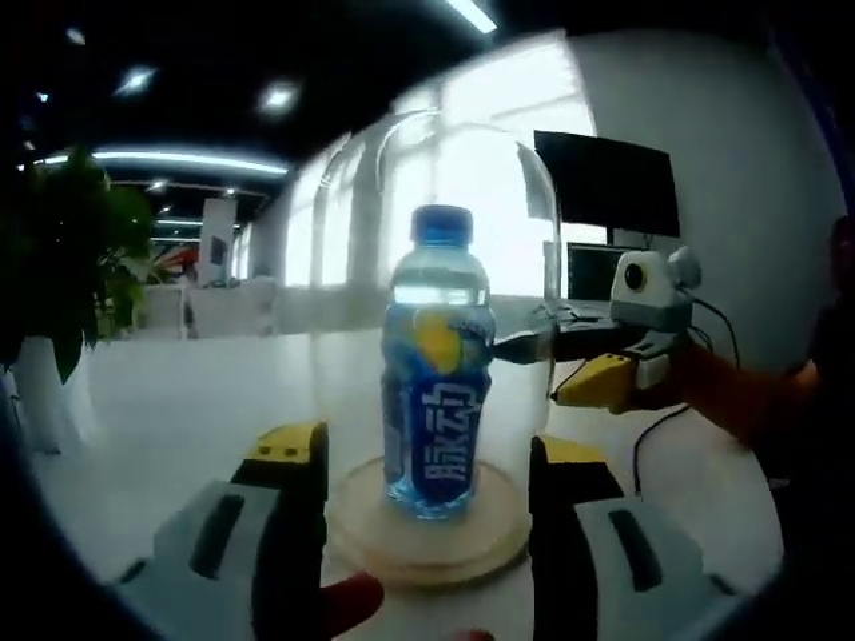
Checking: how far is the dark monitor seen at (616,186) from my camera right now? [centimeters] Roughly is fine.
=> approx. 85 centimeters
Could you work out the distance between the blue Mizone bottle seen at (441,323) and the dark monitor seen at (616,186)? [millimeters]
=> approx. 1102 millimeters
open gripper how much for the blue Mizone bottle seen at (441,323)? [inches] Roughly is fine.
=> approx. 2 inches
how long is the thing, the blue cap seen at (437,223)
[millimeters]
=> approx. 34 millimeters
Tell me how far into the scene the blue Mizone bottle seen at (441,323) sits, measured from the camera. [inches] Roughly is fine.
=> approx. 6 inches
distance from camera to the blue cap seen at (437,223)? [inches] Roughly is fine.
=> approx. 6 inches
